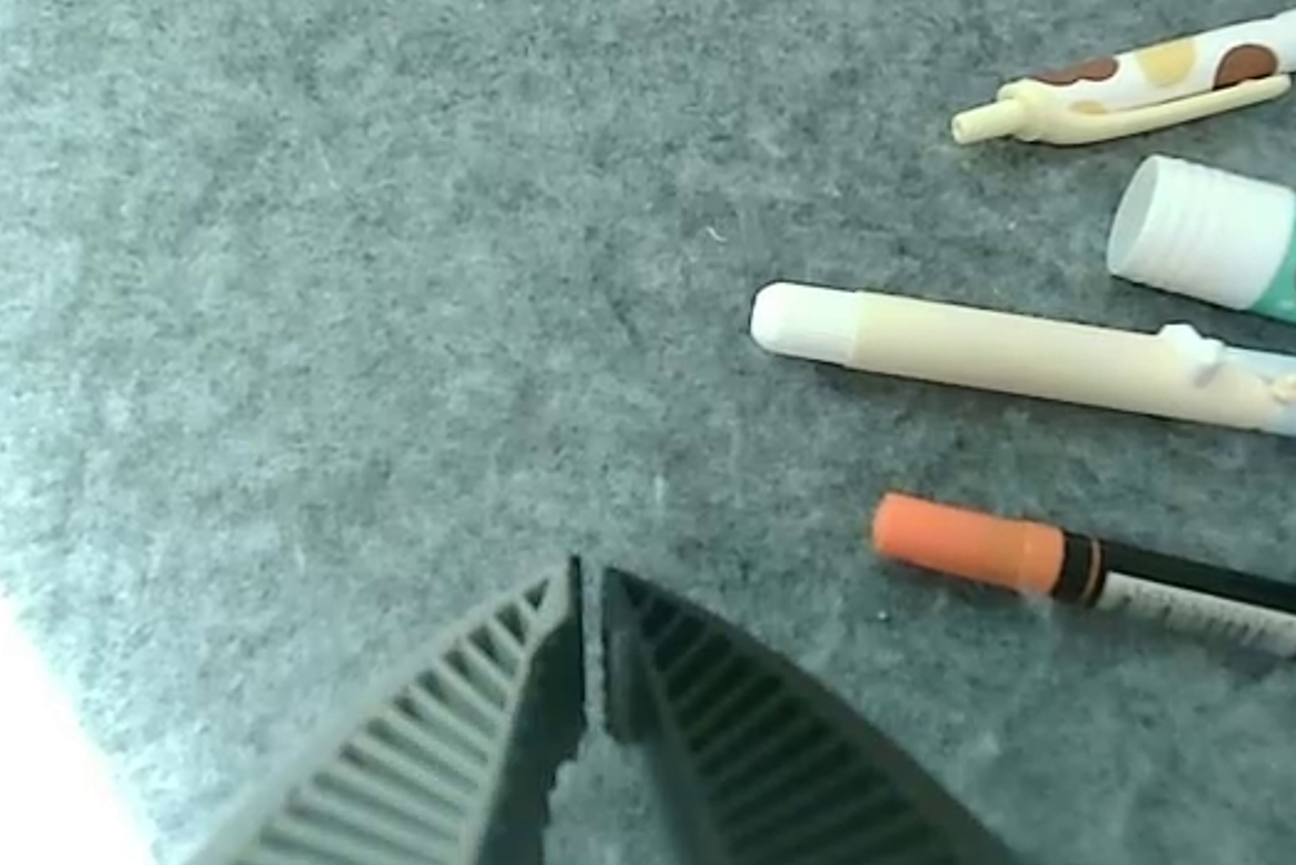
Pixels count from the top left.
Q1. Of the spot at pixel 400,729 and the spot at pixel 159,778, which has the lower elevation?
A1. The spot at pixel 159,778 is lower.

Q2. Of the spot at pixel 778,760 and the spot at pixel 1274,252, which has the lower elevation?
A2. It's the spot at pixel 1274,252.

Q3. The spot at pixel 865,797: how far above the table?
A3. Its height is 2.7 inches.

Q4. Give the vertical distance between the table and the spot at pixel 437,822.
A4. Its height is 2.7 inches.

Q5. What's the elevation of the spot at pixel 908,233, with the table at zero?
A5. Its height is 0.0 inches.

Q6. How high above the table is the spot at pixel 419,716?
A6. It's 2.2 inches up.

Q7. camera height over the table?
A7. The camera is at 6.5 inches.

